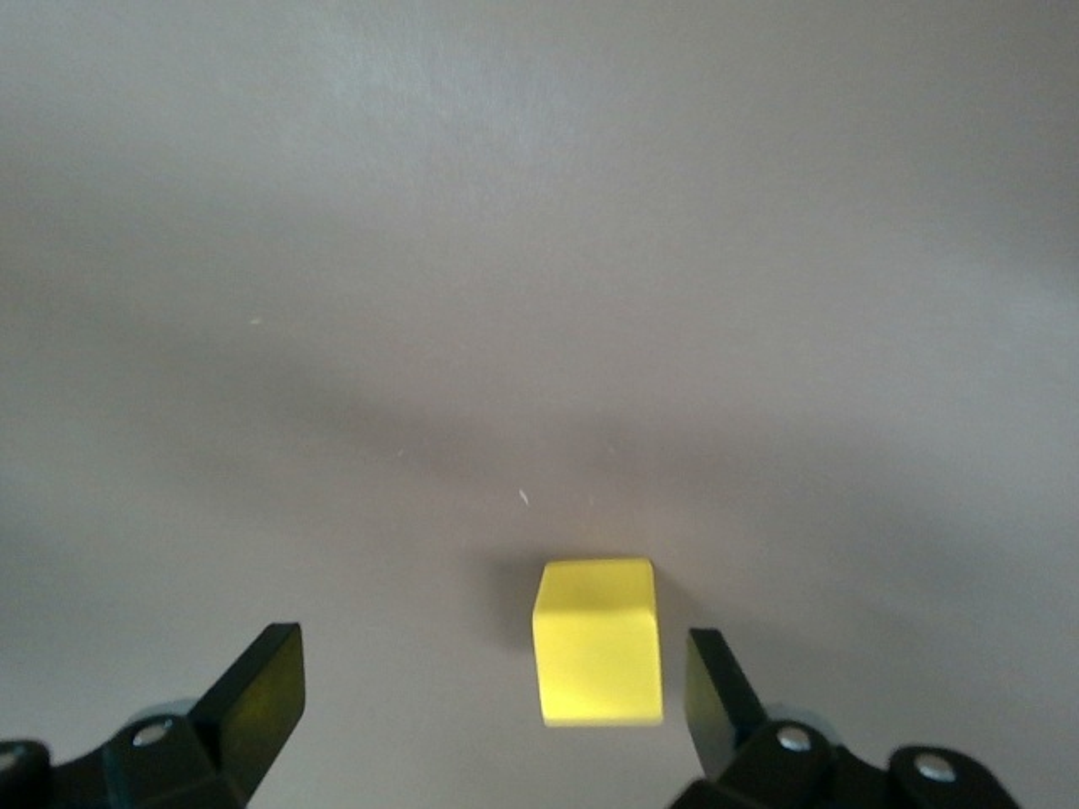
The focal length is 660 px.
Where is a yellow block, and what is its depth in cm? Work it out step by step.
Pixel: (594, 616)
Edges: (592, 559), (600, 724)
Apparent size = sqrt((600 - 592)^2 + (724 - 559)^2) = 165 px
Actual size ≈ 6.8 cm
Depth = focal length * actual size / apparent size = 660 * 6.8 / 165 = 27.2 cm
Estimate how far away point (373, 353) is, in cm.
29.5
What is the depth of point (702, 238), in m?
0.265
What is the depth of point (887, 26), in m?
0.240
